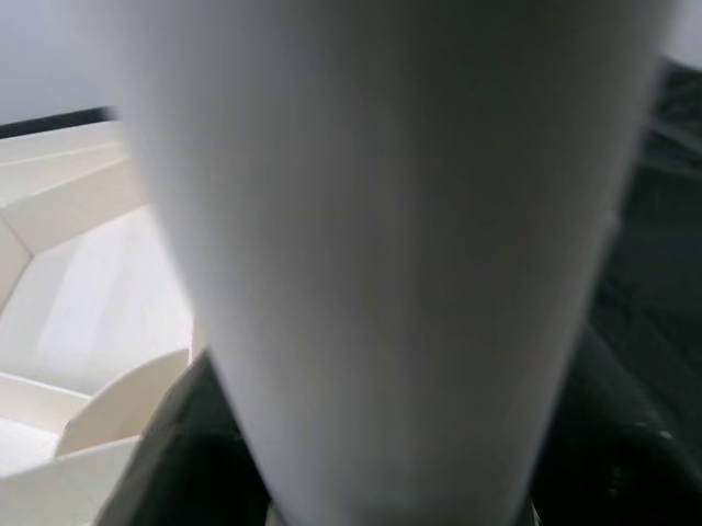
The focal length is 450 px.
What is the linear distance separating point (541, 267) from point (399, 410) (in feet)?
0.091

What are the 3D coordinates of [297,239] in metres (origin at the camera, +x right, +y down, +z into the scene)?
(-0.006, -0.002, 0.054)

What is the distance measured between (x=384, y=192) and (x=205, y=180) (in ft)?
0.081

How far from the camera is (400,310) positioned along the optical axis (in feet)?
0.180

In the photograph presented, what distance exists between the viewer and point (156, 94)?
0.063 metres

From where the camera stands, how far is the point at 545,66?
0.174 feet

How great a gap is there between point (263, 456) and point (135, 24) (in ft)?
0.209

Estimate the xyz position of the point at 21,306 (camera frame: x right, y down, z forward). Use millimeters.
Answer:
(-239, 36, 319)

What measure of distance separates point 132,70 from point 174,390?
0.159 ft

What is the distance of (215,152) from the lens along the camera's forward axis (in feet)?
0.185

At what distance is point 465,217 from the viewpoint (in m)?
0.053

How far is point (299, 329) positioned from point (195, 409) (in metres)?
0.020

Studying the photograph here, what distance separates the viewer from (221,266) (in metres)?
0.061

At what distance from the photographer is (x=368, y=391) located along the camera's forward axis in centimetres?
5.8

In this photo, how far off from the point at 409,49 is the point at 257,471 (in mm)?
60

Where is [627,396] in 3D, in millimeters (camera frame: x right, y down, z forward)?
(38, 19, 60)

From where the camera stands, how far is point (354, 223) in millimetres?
52

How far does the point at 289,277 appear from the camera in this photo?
0.183 feet
